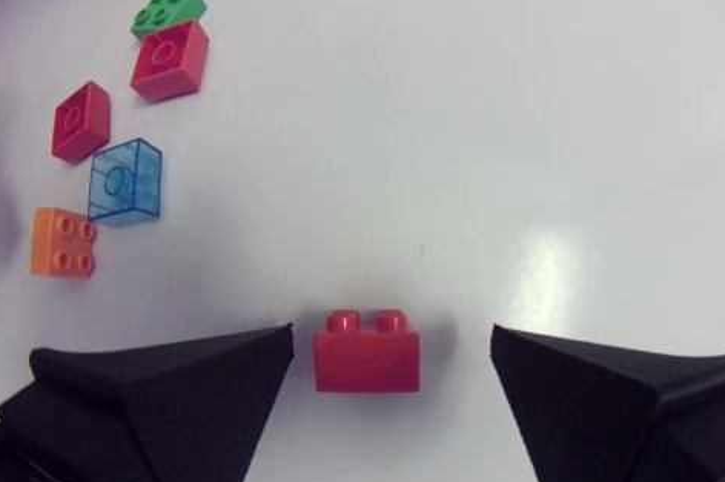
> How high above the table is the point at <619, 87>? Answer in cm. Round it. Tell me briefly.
Measured up from the table, the point at <619, 87> is at 0 cm.
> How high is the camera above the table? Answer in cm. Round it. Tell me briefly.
The lens's height over the table is 13 cm.
